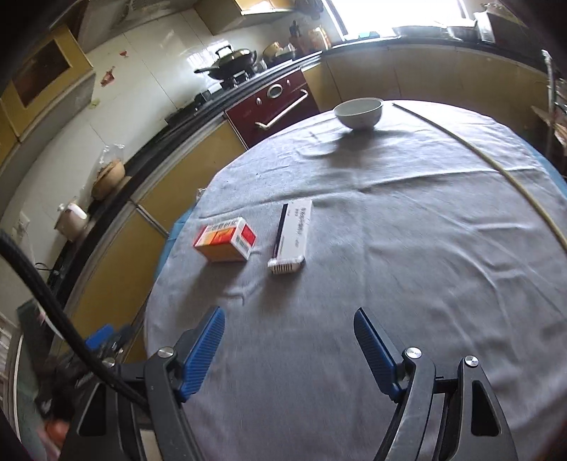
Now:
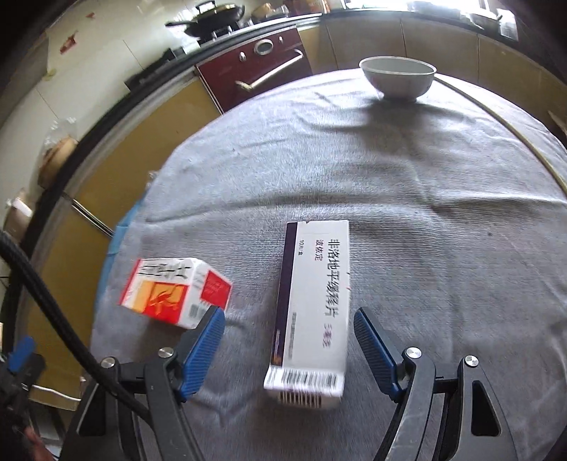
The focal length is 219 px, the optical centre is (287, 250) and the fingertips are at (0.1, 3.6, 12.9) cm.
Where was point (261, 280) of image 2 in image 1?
[270, 232]
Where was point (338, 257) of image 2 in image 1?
[304, 214]
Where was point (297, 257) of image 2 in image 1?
[286, 217]
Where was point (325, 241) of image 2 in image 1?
[299, 208]
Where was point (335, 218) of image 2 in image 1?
[307, 200]
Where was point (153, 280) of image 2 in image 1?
[216, 231]
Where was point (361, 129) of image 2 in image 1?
[331, 155]
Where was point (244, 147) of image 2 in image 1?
[263, 172]
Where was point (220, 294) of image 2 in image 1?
[250, 237]
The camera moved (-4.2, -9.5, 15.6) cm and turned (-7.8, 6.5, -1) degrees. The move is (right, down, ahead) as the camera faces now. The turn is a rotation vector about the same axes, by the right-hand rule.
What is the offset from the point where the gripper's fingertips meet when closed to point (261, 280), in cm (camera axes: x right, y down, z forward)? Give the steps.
In image 1: (270, 232)
Lens distortion: small
Without the rotation = (270, 232) rotated by (7.8, -6.5, 1) degrees = (245, 200)
Disparity in y = 200 - 280 = -80 px
Pixels from centre = 200 - 250 = -50 px
Depth = (focal length * move down - pixels from centre * move ahead) / disparity = (219 * (-9.5) - (-50) * 15.6) / (-80) = (-2080.5 - (-780)) / (-80) = -1300.5 / (-80) = 16.3 cm
Right of the camera = (x - centre x) * depth / focal length = (261 - 287) * 16.3 / 219 = -1.9 cm
Down from the camera = (y - centre y) * depth / focal length = (280 - 250) * 16.3 / 219 = 2.2 cm
From the fingertips = (right, down, depth) - fingertips = (-1.9, 2.2, 16.3) - (0.1, 3.6, 12.9) = (-2.0, -1.4, 3.4) cm
Between the fingers? no
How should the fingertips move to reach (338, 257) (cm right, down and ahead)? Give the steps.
In image 1: (304, 214)
Lens distortion: small
Without the rotation = (304, 214) rotated by (7.8, -6.5, 1) degrees = (280, 183)
Disparity in y = 183 - 257 = -74 px
Pixels from centre = 183 - 250 = -67 px
Depth = (focal length * move down - pixels from centre * move ahead) / disparity = (219 * (-9.5) - (-67) * 15.6) / (-74) = (-2080.5 - (-1045.2)) / (-74) = -1035.3 / (-74) = 14.0 cm
Right of the camera = (x - centre x) * depth / focal length = (338 - 287) * 14.0 / 219 = 3.3 cm
Down from the camera = (y - centre y) * depth / focal length = (257 - 250) * 14.0 / 219 = 0.4 cm
From the fingertips = (right, down, depth) - fingertips = (3.3, 0.4, 14.0) - (0.1, 3.6, 12.9) = (3.2, -3.2, 1.1) cm
Between the fingers? no
